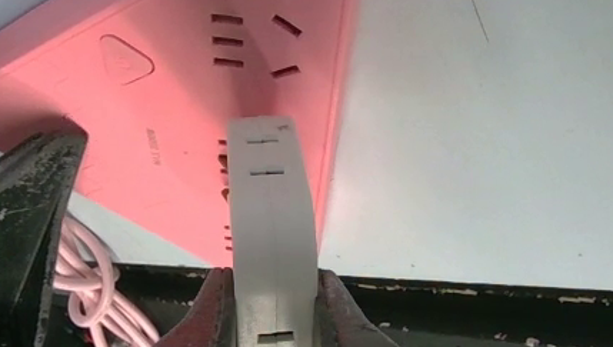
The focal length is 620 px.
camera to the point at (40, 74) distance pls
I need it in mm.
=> The depth is 166 millimeters.
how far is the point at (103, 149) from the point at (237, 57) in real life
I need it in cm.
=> 6.0 centimeters
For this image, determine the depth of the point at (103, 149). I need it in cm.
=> 18.4 centimeters, roughly.
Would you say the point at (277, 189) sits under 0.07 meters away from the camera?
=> no
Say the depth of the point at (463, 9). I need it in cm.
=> Roughly 15.5 centimeters from the viewpoint.
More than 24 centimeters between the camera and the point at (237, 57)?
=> no
